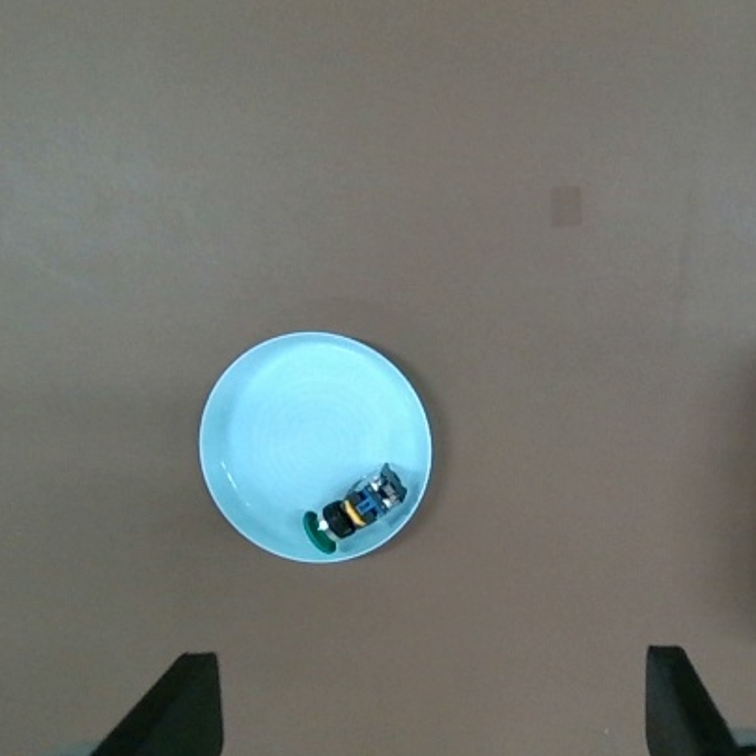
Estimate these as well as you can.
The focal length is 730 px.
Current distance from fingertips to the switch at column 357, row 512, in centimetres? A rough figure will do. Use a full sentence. Measured at the fingertips, my distance to the switch at column 357, row 512 is 39 centimetres.
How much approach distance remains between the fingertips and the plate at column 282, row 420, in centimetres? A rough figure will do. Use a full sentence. For the fingertips to be even with the plate at column 282, row 420, the arm must advance 42 centimetres.
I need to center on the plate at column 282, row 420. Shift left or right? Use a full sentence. To center on the plate at column 282, row 420, the arm must translate left.
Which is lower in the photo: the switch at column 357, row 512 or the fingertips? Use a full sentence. The fingertips are lower in the photo.
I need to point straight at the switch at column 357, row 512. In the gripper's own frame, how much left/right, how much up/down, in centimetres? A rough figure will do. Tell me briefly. Move 9 centimetres to the left and 6 centimetres down.
